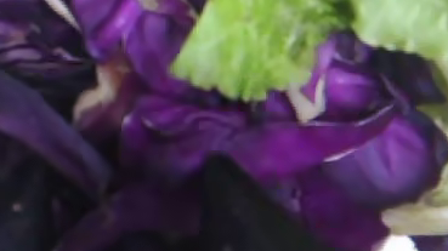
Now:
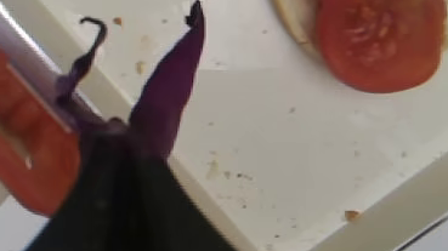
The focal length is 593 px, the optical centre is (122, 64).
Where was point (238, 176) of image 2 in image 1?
out of view
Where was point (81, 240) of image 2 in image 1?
on the gripper
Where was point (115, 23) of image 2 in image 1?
out of view
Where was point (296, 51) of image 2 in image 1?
out of view
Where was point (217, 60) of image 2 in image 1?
out of view
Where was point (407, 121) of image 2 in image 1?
out of view
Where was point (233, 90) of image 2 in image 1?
out of view
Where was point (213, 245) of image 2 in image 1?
on the gripper
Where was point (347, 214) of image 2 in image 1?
out of view
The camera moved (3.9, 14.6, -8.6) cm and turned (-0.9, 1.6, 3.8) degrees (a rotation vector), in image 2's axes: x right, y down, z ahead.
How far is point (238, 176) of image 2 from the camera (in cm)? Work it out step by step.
Same point in image 1: out of view, so can't triangulate
Depth by eye ≈ 28.7 cm
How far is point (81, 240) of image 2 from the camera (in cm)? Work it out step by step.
Same point in image 1: it moves with the camera, so can't triangulate
Depth by eye ≈ 8.5 cm
